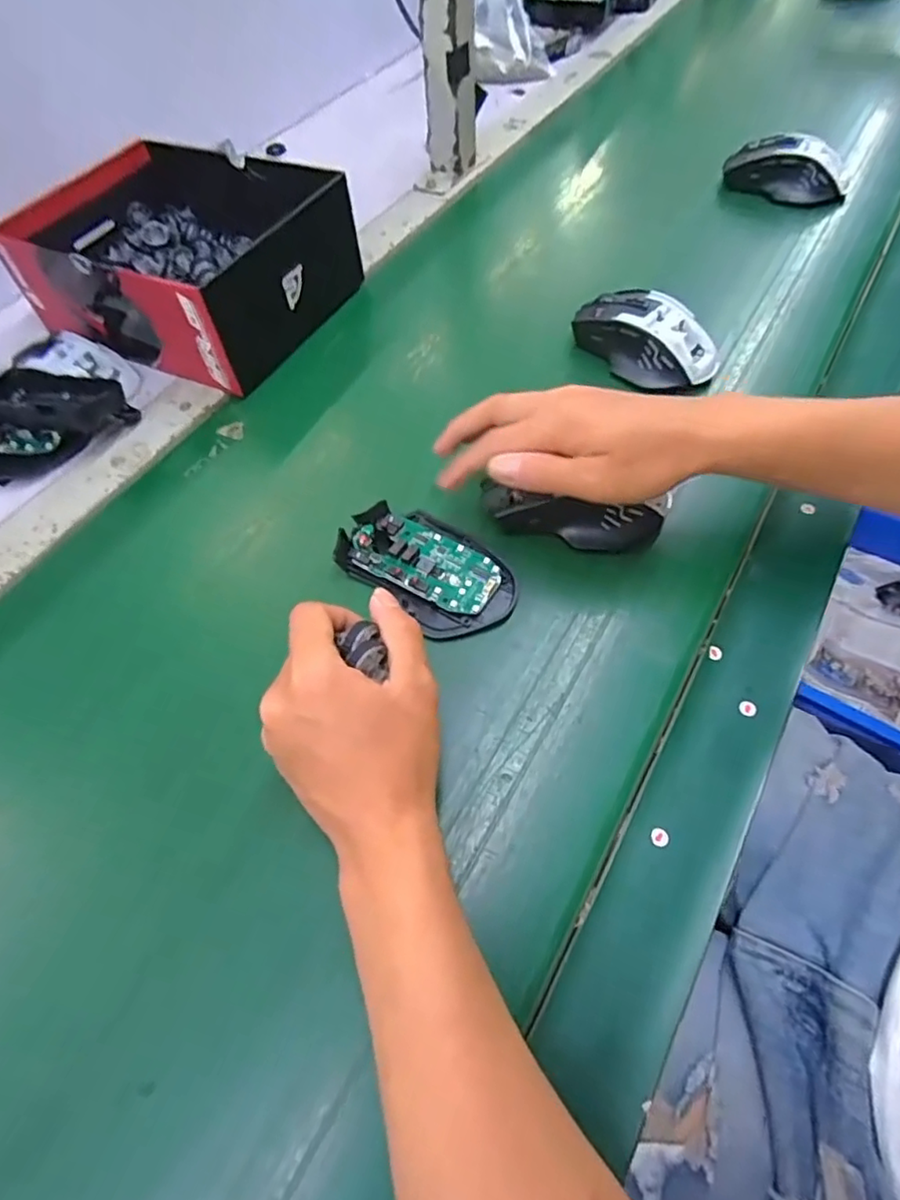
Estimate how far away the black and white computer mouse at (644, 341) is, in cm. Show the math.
Opposite edges: (574, 343), (714, 343)
Actual span ≈ 10.6 cm
Span in pixels = 714 - 574 = 140 px
Focal length ≈ 600 px
Depth = focal length × actual span / span in pixels = 600 × 10.6 / 140 = 45.4 cm
